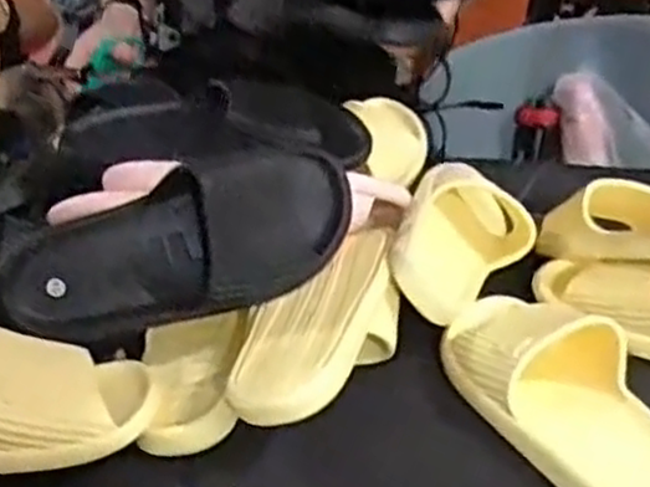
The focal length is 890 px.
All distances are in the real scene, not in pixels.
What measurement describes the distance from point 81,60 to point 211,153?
0.40m

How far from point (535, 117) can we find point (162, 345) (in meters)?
1.13

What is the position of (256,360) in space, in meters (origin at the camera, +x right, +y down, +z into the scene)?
(-0.049, 0.084, 0.623)

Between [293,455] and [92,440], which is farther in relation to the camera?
[293,455]

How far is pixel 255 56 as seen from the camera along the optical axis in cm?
115.3

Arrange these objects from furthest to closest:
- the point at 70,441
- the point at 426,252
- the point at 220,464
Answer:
1. the point at 426,252
2. the point at 220,464
3. the point at 70,441

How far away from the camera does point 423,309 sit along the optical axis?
2.361 feet

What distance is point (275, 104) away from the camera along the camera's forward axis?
760 mm

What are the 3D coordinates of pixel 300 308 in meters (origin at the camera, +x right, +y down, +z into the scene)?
(-0.020, 0.051, 0.689)

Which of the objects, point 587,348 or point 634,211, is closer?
point 587,348

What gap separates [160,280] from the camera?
0.66 metres

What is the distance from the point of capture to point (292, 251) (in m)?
0.71

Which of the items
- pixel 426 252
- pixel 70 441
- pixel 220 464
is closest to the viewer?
pixel 70 441

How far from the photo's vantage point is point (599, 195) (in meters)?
0.79

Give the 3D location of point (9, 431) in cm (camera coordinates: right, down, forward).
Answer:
(-20.9, 12.4, 56.1)

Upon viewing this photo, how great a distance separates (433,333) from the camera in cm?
73.0

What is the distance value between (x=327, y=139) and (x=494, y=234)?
0.19 metres

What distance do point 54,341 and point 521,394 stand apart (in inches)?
13.41

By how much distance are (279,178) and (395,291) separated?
5.08 inches

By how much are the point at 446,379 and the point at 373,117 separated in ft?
1.07

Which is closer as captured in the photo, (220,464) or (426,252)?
(220,464)

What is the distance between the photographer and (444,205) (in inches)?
32.73

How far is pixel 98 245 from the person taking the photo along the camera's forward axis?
66.1 centimetres
